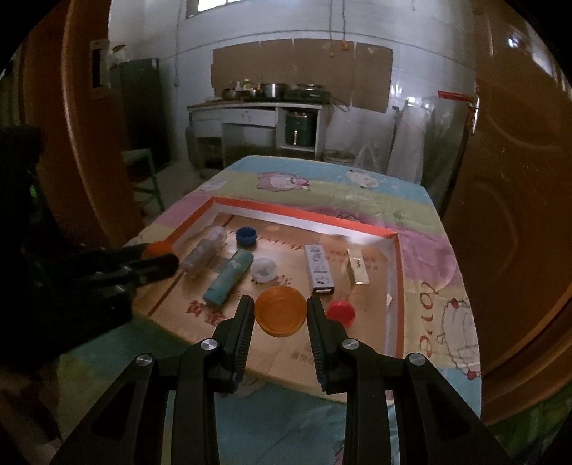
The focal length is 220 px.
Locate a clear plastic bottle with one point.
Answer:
(206, 252)

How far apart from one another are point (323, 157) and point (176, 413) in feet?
6.210

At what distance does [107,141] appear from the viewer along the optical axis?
8.83 inches

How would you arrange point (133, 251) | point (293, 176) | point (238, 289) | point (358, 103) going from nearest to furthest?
point (133, 251) < point (238, 289) < point (293, 176) < point (358, 103)

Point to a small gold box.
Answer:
(358, 267)

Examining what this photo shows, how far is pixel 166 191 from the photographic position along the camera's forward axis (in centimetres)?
185.6

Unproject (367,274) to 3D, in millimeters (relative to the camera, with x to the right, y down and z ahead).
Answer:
(107, 37, 262)

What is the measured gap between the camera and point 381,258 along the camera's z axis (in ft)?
0.925

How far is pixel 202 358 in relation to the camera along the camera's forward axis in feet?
0.226

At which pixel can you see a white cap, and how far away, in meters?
(264, 270), 0.252 meters

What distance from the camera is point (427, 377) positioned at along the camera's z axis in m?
0.055

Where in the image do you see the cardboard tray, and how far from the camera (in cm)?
(391,286), 24.0 cm

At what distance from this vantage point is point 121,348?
175 millimetres

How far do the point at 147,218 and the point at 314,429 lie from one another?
5.776ft

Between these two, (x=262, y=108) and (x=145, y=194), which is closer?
(x=262, y=108)

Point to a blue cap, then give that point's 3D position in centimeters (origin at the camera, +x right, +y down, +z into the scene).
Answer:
[247,236], at (-4.9, -1.2, 30.6)

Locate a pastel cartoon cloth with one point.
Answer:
[322,186]

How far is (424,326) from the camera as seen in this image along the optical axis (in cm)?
20.4

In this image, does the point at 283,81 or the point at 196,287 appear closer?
the point at 196,287

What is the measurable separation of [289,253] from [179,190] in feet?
6.287

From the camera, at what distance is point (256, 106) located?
1444mm

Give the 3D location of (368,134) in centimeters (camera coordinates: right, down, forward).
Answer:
(77.3, -99.0, 170.2)

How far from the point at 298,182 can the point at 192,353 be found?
444 mm
